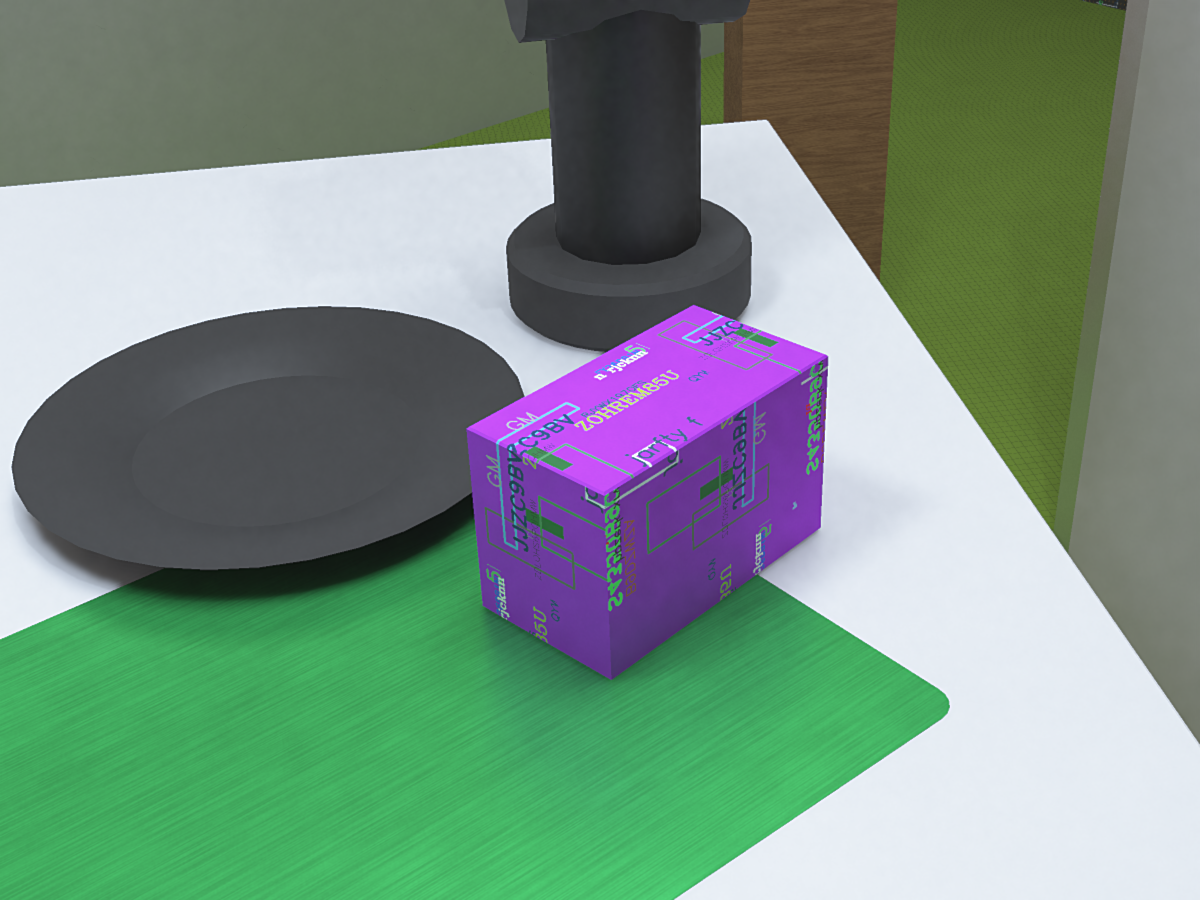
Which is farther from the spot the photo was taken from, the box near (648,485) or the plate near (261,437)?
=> The plate.
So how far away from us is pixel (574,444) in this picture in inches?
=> 20.9 inches.
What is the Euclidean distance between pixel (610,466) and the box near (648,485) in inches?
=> 0.6 inches.
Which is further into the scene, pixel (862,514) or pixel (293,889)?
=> Pixel (862,514).
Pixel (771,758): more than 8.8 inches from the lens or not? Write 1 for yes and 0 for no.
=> 1
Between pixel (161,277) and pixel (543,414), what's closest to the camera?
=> Pixel (543,414).
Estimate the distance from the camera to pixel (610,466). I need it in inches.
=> 20.4 inches.
